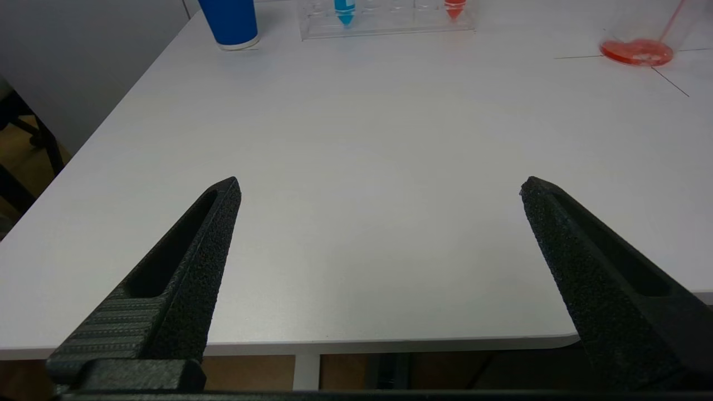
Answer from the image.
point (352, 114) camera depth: 14 inches.
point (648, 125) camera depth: 13 inches.
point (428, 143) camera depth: 13 inches.
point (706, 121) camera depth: 13 inches.
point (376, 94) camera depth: 15 inches.
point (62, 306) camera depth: 9 inches.
